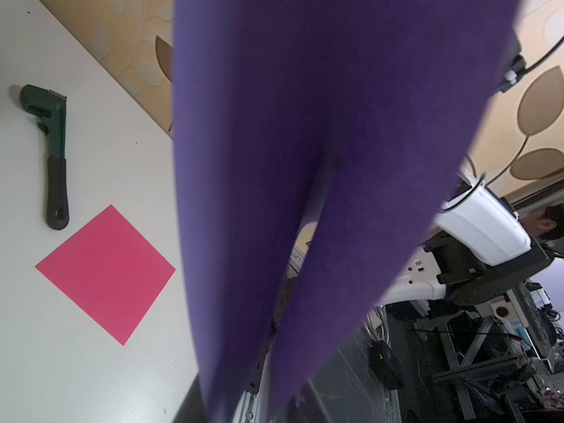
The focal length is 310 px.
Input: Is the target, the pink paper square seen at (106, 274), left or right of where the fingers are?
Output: left
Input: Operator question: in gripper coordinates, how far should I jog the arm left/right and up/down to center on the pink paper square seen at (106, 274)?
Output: left: 20.6 centimeters, down: 19.0 centimeters
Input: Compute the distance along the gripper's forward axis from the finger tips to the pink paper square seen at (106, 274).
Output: about 29.1 centimeters
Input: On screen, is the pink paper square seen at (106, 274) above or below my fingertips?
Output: above
